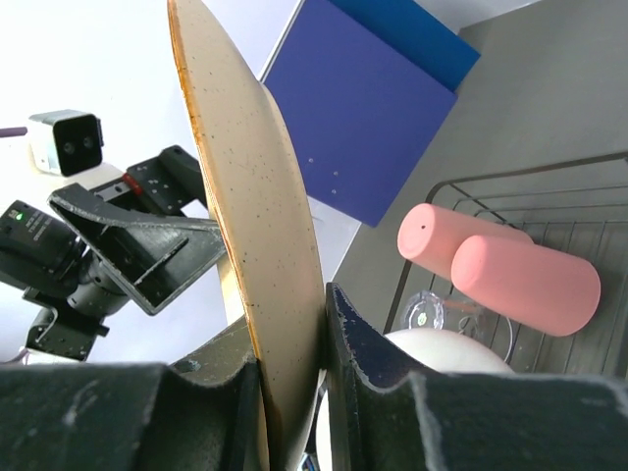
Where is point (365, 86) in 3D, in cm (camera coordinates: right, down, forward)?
(8.6, -25.5, 64.2)

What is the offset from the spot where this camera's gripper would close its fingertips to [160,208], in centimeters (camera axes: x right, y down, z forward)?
(-11.9, -4.4, 15.9)

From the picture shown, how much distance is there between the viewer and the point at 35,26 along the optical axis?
0.64m

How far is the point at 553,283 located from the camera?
12.74 inches

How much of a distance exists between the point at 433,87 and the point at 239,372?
701mm

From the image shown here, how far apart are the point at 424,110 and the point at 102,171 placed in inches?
21.78

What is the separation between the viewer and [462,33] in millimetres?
751

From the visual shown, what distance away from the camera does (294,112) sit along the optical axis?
636 millimetres

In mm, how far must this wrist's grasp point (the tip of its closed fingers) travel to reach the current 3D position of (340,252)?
707

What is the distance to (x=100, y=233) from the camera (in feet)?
0.81

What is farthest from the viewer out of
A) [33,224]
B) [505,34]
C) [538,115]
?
[505,34]

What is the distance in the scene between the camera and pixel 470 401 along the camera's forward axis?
3.2 centimetres

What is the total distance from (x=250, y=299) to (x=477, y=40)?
790 mm

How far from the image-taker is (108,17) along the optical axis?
26.09 inches

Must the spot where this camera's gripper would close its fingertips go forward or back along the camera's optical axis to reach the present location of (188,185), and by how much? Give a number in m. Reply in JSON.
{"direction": "forward", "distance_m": 0.189}

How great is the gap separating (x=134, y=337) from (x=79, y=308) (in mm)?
579

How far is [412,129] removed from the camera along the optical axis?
690 mm

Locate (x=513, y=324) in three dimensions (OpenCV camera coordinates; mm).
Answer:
(223, 95, 426)

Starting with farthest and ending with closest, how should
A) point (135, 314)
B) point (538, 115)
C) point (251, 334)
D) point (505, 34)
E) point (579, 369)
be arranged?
point (135, 314) → point (505, 34) → point (538, 115) → point (579, 369) → point (251, 334)

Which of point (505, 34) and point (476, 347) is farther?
point (505, 34)

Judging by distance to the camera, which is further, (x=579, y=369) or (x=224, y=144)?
(x=579, y=369)

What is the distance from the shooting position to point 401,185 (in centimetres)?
73.3

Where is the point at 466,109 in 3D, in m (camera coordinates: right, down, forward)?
(0.260, -0.220, 0.649)

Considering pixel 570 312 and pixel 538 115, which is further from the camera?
pixel 538 115

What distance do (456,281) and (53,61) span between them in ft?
2.45

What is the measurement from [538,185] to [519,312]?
207 mm

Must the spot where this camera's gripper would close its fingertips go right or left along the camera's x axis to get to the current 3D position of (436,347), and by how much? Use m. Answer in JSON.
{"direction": "right", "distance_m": 0.113}
